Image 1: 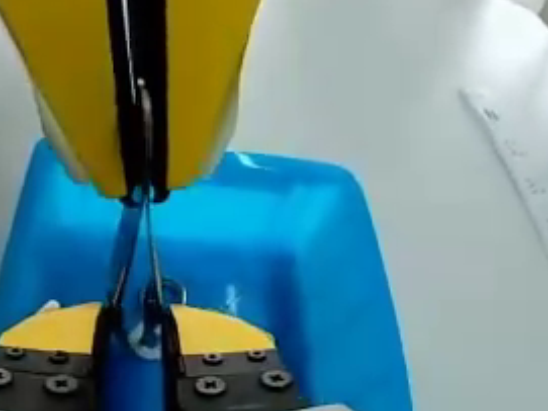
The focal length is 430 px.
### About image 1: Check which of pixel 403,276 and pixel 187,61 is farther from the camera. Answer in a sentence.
Between pixel 187,61 and pixel 403,276, the one that lies farther from the camera is pixel 403,276.

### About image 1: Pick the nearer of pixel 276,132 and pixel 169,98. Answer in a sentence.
Depth-wise, of pixel 276,132 and pixel 169,98, the nearer is pixel 169,98.

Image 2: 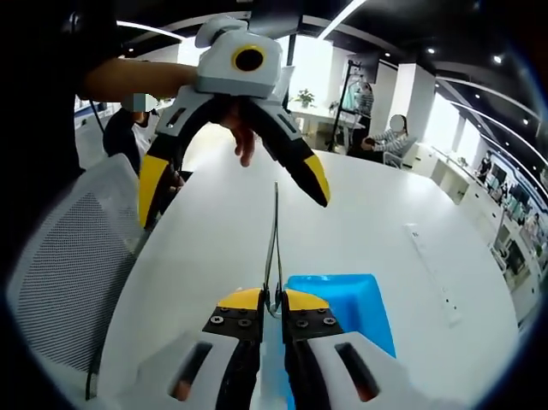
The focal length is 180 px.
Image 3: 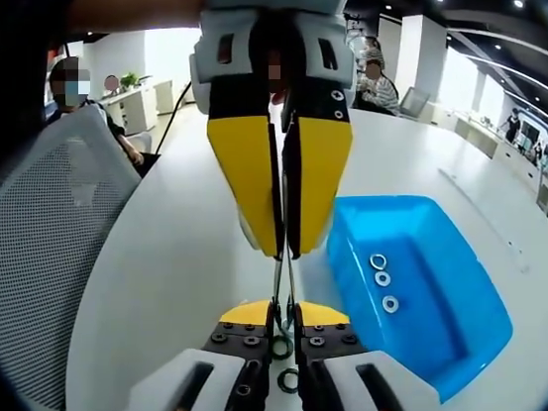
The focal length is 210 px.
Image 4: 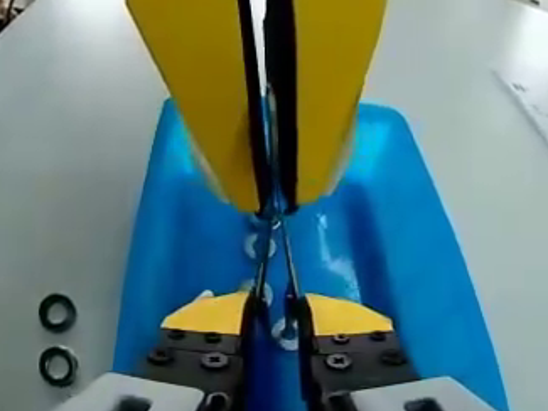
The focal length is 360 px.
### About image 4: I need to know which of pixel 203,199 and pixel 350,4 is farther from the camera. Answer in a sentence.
Of pixel 203,199 and pixel 350,4, the one with the larger depth is pixel 203,199.

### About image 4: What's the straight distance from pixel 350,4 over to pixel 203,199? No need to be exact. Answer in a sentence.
In the real scene, pixel 350,4 and pixel 203,199 are separated by 15 cm, point to point.

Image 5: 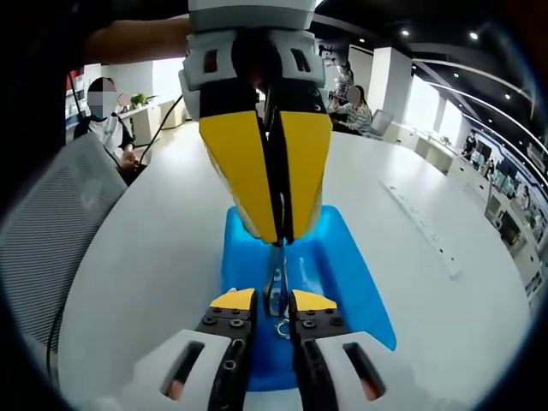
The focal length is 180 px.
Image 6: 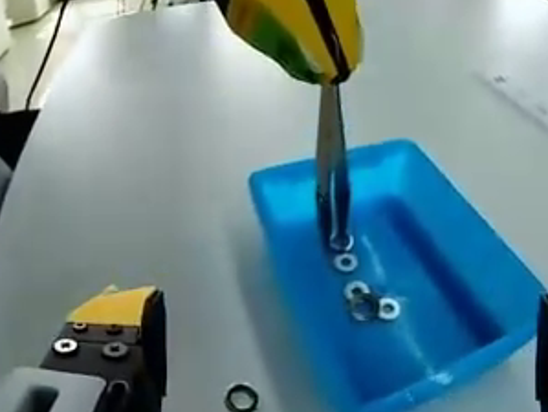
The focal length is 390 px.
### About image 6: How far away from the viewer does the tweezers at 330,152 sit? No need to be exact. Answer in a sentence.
From the lens, the tweezers at 330,152 are about 16 cm away.

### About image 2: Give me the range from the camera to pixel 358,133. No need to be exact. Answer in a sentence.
The distance between the lens and pixel 358,133 is 202 cm.

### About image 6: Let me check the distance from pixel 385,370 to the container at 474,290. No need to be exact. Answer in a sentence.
The Euclidean distance from pixel 385,370 to the container at 474,290 measures 8 cm.

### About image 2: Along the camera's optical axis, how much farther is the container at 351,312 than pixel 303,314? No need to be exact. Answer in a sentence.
Subtracting the depth of pixel 303,314 from that of the container at 351,312 gives 13 cm.

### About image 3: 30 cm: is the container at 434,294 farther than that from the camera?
Nope

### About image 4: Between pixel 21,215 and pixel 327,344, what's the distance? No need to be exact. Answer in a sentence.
A straight line from pixel 21,215 to pixel 327,344 would be 17 cm long.

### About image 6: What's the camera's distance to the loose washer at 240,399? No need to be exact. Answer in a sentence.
From the lens, the loose washer at 240,399 is about 20 cm away.

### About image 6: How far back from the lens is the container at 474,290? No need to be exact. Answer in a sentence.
The distance between the lens and the container at 474,290 is 22 cm.

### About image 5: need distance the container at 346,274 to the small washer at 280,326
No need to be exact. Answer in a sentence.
The estimated distance from the small washer at 280,326 to the container at 346,274 is 8 cm.

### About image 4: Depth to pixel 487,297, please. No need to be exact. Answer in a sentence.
Pixel 487,297 has a depth from the camera of 17 cm.

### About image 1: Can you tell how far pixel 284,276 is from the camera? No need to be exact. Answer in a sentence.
Pixel 284,276 is at a depth of 19 cm.

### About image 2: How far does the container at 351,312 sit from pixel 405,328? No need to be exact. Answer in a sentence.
The actual distance between pixel 405,328 and the container at 351,312 is close to 11 cm.

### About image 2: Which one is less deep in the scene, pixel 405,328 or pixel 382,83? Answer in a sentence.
From the camera's viewpoint, the closer of pixel 405,328 and pixel 382,83 is pixel 405,328.

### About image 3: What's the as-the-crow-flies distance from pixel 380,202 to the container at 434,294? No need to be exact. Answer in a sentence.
The vector from pixel 380,202 to the container at 434,294 has a length of 11 cm.

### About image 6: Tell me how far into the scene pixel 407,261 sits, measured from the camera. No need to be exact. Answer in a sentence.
Pixel 407,261 appears at a camera distance of 25 cm.

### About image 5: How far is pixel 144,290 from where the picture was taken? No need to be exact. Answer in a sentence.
Pixel 144,290 appears at a camera distance of 14 cm.

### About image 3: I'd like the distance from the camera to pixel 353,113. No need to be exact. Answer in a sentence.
The distance from the camera to pixel 353,113 is 64 cm.

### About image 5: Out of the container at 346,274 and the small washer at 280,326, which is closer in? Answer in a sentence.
When the container at 346,274 and the small washer at 280,326 are compared by distance to the camera, the closer is the small washer.

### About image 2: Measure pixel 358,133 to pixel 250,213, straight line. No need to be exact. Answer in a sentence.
distance from pixel 358,133 to pixel 250,213 is roughly 223 cm

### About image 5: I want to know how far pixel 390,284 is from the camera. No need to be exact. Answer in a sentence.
As far as I can tell, pixel 390,284 is 18 cm from the camera.

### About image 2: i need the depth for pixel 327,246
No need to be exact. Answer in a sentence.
As far as I can tell, pixel 327,246 is 31 cm from the camera.

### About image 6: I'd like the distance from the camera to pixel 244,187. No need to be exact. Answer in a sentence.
Relative to the camera, pixel 244,187 sits at a depth of 32 cm.

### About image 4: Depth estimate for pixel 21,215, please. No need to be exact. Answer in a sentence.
From the lens, pixel 21,215 is about 16 cm away.

